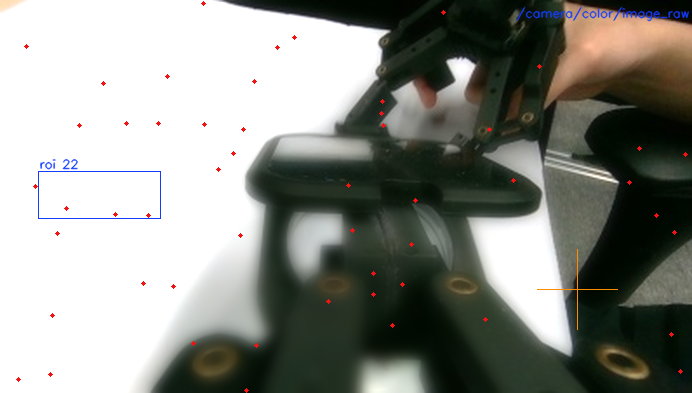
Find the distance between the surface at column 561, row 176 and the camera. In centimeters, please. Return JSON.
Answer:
{"answer_cm": 127.6}
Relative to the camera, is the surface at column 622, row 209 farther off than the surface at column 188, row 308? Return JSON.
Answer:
{"answer": true}
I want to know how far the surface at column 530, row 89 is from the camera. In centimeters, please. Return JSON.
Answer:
{"answer_cm": 19.2}
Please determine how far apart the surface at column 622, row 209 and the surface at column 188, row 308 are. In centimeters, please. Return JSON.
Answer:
{"answer_cm": 40.4}
